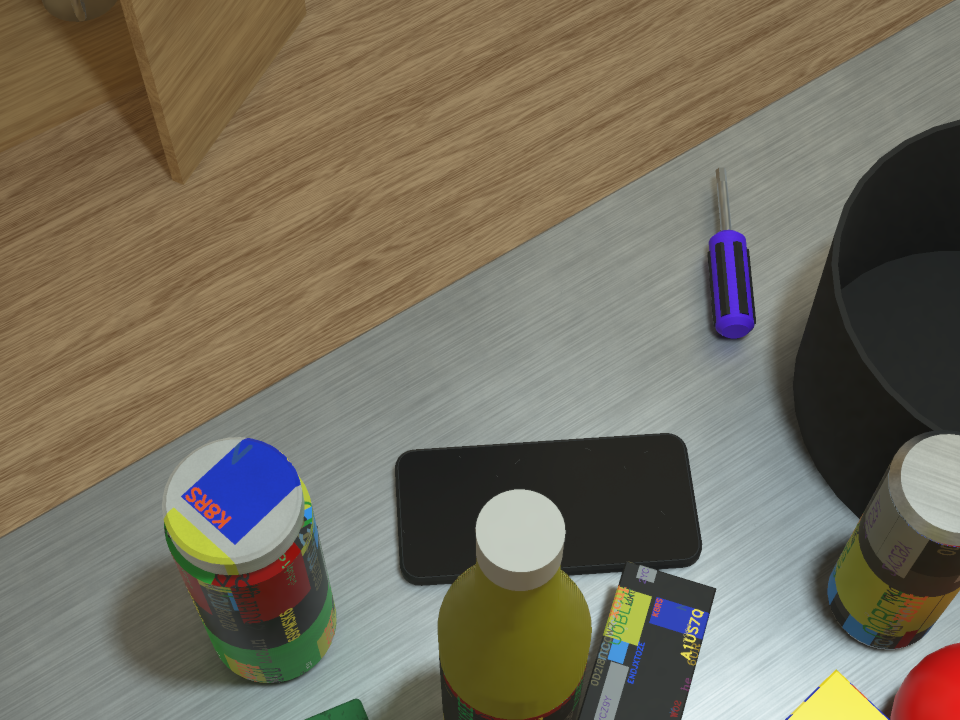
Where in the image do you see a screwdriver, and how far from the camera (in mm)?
[730, 272], 803 mm

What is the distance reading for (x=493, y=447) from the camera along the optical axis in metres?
0.765

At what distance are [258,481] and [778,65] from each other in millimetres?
1242

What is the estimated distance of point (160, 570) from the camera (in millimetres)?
740

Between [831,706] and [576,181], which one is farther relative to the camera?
[576,181]

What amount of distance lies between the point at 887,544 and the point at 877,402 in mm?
69

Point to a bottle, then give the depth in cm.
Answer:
(514, 620), 53.2 cm

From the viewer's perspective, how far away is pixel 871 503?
2.139 feet

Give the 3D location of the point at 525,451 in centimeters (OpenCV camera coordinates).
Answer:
(2.3, 4.7, 76.4)

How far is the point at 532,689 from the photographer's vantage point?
1.847 ft

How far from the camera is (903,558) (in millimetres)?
634

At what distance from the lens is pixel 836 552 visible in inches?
29.35

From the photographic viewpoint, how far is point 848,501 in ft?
2.471

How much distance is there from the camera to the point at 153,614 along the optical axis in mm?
729

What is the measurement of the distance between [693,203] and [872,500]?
255 mm

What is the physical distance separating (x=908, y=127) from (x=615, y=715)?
1.345 ft

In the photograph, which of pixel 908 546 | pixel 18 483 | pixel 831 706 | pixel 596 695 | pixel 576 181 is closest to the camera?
pixel 831 706

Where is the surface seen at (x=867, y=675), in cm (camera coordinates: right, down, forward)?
(18.5, 15.0, 71.4)

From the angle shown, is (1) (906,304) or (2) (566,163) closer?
(1) (906,304)
